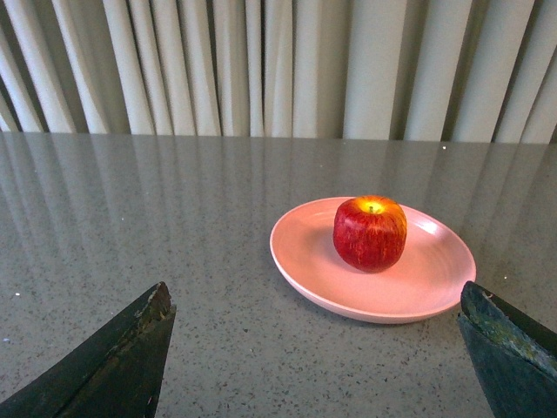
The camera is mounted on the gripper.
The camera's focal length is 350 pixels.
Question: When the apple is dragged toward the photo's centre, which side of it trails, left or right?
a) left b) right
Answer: b) right

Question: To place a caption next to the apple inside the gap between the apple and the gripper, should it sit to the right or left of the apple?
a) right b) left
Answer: b) left

